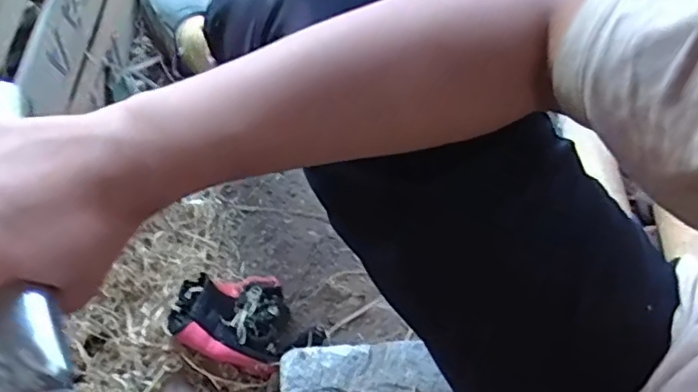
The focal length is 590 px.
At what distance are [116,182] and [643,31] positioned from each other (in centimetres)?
24.3

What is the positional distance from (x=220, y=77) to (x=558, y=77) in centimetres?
16.7

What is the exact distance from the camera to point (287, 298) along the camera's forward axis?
693mm

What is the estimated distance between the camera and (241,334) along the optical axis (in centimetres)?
61.5

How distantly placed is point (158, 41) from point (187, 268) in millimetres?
333

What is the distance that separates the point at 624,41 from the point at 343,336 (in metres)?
0.494

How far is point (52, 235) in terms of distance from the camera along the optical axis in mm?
259

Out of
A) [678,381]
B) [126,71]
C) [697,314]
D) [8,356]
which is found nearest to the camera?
[8,356]

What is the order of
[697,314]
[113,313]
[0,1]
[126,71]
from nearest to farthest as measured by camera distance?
1. [697,314]
2. [0,1]
3. [113,313]
4. [126,71]

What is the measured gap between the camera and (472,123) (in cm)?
33.5

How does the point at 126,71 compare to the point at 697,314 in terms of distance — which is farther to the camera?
the point at 126,71

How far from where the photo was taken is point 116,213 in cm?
27.7

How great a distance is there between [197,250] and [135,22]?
0.357 metres

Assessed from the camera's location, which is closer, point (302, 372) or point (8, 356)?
point (8, 356)

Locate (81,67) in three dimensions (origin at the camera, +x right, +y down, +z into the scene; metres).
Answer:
(-0.308, -0.148, 0.674)

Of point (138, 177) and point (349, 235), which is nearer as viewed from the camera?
point (138, 177)

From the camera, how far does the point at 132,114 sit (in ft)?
0.928

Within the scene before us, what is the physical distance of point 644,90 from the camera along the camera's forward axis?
251 mm

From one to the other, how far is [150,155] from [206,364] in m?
0.378

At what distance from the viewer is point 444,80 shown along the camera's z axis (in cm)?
31.8

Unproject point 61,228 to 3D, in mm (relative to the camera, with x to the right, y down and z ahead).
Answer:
(-128, 15, 261)

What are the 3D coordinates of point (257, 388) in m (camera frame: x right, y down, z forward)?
(-0.098, 0.206, 0.629)

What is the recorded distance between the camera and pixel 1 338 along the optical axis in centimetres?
24.9
